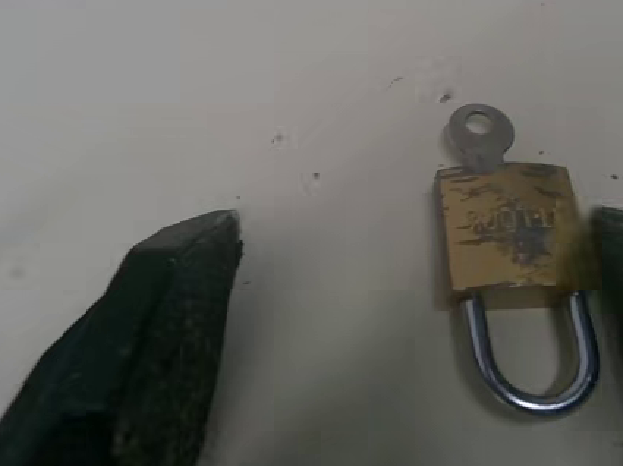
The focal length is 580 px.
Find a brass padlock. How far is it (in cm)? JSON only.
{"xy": [506, 213], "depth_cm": 9.9}
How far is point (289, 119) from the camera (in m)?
0.12
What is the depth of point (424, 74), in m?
0.12
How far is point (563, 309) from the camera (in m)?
0.10
